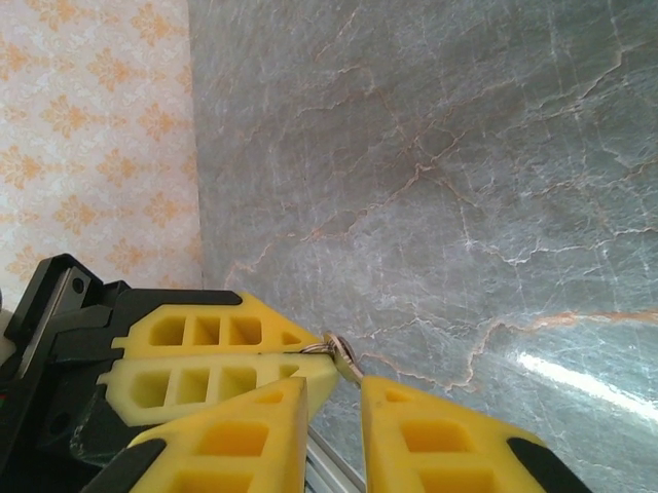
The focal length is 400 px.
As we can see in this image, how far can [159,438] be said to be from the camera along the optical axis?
6.4cm

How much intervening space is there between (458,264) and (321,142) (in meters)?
0.152

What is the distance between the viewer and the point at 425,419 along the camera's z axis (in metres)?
0.070

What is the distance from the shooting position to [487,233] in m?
0.198

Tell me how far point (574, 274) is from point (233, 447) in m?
0.153

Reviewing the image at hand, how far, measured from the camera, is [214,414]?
2.83 inches

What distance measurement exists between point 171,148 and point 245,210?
0.293 m

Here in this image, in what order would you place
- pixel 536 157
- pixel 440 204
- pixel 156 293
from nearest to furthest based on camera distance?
pixel 156 293, pixel 536 157, pixel 440 204

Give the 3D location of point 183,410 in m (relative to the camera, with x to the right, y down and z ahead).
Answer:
(-0.041, 0.045, 0.108)

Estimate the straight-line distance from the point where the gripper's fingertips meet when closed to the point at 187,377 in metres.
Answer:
0.048

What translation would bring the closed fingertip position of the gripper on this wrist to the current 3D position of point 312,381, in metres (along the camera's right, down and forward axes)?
(-0.007, 0.006, 0.025)

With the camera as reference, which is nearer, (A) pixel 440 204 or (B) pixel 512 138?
(B) pixel 512 138

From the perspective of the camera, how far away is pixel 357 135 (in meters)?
0.274

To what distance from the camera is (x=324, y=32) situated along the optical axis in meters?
0.293

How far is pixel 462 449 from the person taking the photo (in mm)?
68

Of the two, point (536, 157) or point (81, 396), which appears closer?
point (81, 396)

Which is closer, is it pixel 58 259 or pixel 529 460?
pixel 529 460

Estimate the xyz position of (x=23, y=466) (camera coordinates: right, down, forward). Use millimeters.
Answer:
(-79, 57, 102)

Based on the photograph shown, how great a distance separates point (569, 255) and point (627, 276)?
0.022 metres

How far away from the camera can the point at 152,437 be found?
6.4 centimetres

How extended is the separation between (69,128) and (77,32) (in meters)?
0.135

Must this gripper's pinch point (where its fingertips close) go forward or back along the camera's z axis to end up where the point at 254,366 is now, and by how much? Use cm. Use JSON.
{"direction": "forward", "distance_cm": 2.5}

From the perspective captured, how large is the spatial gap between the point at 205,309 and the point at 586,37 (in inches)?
6.81

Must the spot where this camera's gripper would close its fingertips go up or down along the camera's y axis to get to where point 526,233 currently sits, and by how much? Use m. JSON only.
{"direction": "up", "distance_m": 0.039}

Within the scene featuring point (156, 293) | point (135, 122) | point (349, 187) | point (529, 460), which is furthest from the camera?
point (135, 122)

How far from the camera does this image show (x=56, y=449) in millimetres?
105

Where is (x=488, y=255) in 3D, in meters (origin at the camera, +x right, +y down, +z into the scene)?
(0.077, 0.006, 0.199)
